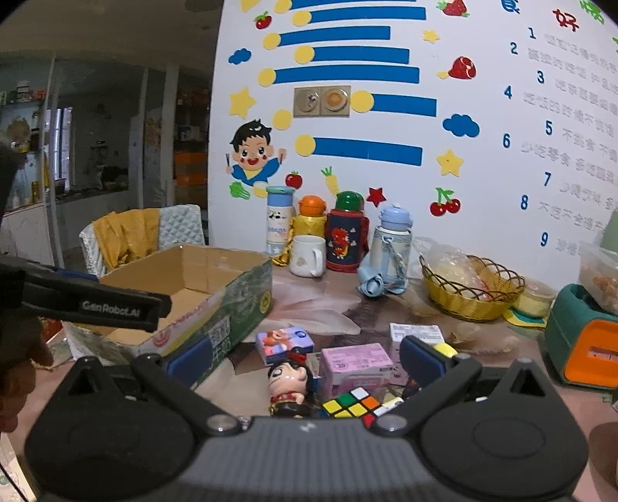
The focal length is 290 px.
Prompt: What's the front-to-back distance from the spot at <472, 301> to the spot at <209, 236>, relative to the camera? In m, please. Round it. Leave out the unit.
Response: 0.54

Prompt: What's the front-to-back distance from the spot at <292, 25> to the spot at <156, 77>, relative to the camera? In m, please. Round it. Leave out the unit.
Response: 1.60

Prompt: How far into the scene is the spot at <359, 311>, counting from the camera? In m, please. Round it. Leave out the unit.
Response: 0.55

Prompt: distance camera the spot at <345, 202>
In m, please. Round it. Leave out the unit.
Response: 0.70

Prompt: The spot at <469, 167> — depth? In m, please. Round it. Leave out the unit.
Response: 0.60

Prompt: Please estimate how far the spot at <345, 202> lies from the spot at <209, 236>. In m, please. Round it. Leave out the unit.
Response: 0.56

